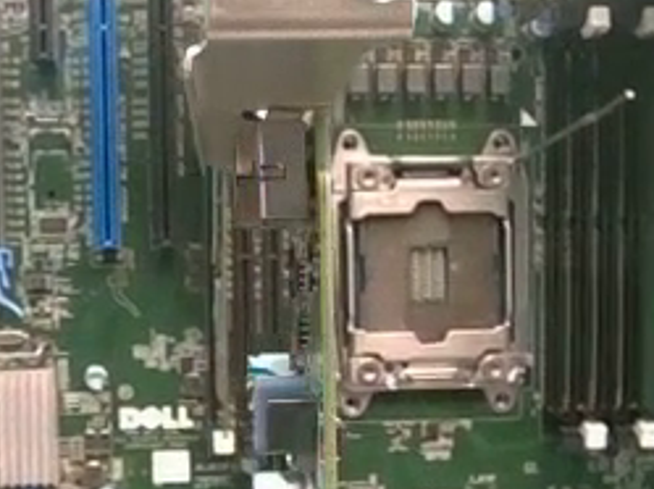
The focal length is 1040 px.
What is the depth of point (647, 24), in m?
0.361
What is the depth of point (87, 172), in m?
0.365
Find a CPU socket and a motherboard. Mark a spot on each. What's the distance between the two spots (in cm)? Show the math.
CPU socket: at (432, 245), depth ~ 37.5 cm
Motherboard: at (72, 369), depth ~ 37.1 cm
Gap across the image ~ 13.7 cm
Depth gap = 37.5 - 37.1 = 0.4 cm
Straight-line distance = sqrt(gap across the image**2 + depth gap**2) = sqrt(13.7**2 + 0.4**2) = 13.7 cm
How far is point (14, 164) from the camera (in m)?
0.363
